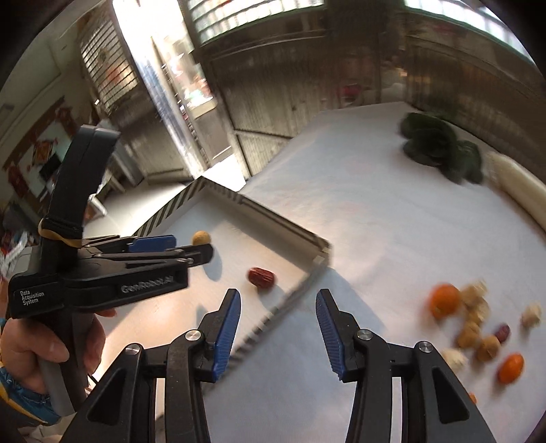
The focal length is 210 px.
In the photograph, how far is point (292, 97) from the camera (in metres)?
0.607

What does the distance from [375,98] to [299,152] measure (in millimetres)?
336

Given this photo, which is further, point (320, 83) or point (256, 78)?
point (256, 78)

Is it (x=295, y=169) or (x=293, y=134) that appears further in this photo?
(x=293, y=134)

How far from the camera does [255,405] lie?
13.9 centimetres

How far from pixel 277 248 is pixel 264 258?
0.018 metres

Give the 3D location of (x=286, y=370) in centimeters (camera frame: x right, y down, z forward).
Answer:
(1.0, 10.9, 15.4)

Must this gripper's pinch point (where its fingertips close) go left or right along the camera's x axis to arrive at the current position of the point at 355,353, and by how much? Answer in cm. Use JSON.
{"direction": "right", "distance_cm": 3.1}

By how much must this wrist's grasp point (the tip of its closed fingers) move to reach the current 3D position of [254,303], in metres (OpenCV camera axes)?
(-0.020, 0.023, 0.067)

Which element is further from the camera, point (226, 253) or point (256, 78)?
point (256, 78)

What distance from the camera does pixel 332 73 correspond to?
43.8 centimetres

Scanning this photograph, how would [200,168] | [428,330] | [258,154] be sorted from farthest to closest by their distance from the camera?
[200,168], [258,154], [428,330]

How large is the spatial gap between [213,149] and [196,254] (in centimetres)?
197.1

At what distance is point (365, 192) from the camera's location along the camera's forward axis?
0.818 feet

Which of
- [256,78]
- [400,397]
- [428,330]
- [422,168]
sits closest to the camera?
[400,397]

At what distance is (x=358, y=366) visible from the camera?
63 mm

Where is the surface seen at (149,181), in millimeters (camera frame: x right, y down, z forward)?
(-1429, -690, 2045)

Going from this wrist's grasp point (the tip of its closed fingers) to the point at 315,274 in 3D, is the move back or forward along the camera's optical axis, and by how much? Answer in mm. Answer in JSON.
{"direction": "forward", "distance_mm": 49}

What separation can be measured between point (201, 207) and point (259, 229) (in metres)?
0.109

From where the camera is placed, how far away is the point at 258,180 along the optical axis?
0.314 meters

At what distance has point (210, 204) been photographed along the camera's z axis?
29.4 cm

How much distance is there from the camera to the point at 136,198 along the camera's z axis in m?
1.976

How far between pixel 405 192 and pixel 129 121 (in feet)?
7.235

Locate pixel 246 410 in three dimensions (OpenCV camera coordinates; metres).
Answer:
(-0.024, 0.145, 0.137)

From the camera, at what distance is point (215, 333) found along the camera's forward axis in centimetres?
7.9

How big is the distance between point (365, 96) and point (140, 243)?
2.000 feet

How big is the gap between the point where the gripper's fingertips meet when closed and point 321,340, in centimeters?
7.0
